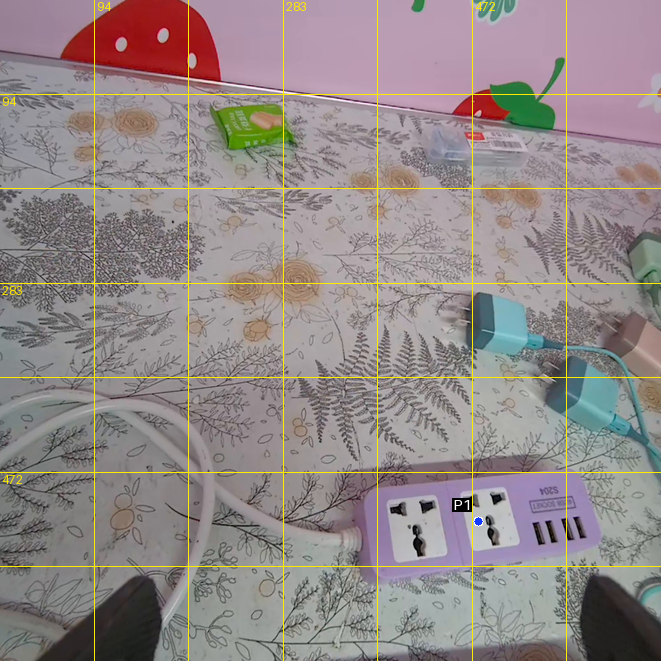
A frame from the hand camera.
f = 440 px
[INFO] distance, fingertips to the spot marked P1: 20.5 cm
